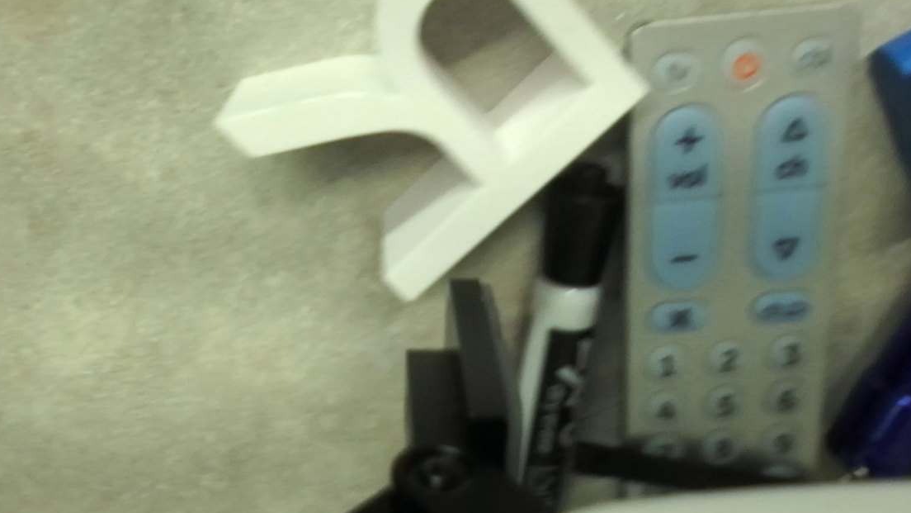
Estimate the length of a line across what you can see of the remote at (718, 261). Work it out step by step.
Real size ~ 10.6 cm
Opposite edges: (699, 460), (742, 13)
Size in the image = sqrt((742 - 699)**2 + (460 - 13)**2) = 449 px
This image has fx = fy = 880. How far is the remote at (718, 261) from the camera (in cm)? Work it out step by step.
Depth = focal length * real size / size in the image = 880 * 10.6 / 449 = 20.8 cm
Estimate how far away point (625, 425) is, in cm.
21.7
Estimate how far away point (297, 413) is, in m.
0.246
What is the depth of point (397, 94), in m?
0.169
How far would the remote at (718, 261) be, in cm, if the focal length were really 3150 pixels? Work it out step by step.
Depth = focal length * real size / size in the image = 3150 * 10.6 / 449 = 74.4 cm
